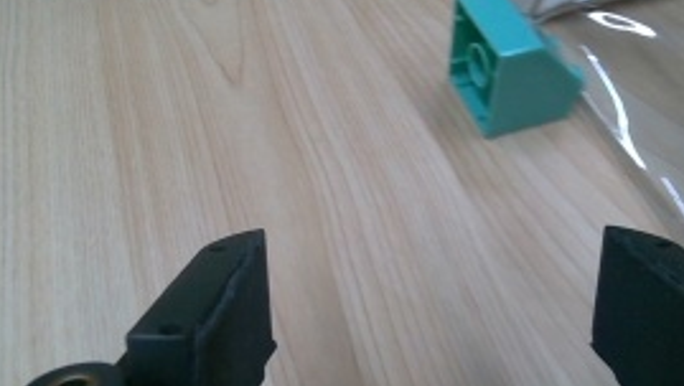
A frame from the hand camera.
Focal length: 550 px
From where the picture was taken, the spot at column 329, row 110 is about 18.1 centimetres away.
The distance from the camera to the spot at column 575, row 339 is 12.8 centimetres.
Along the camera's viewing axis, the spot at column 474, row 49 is 16.5 centimetres out.
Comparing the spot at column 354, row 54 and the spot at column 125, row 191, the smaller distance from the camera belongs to the spot at column 125, row 191.
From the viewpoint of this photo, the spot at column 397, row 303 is 13.8 centimetres away.
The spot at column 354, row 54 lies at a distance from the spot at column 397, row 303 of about 9.7 centimetres.
